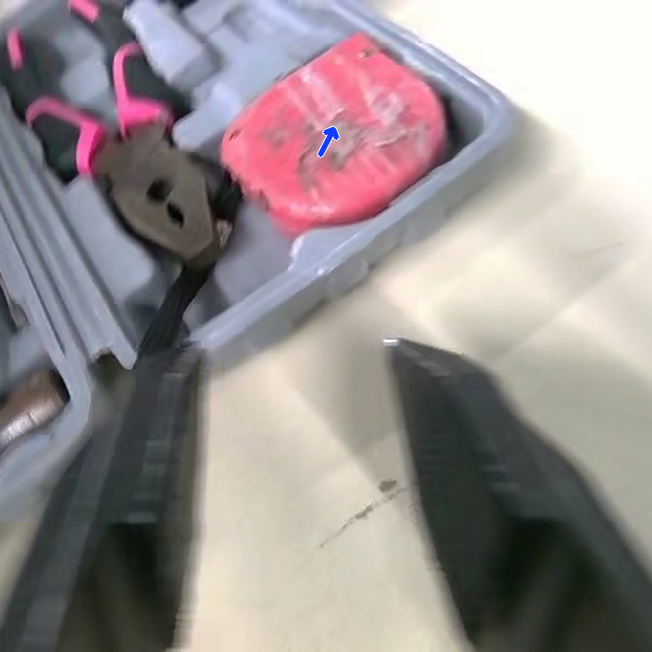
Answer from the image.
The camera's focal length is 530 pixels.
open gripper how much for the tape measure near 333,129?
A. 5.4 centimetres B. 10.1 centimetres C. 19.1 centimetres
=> A
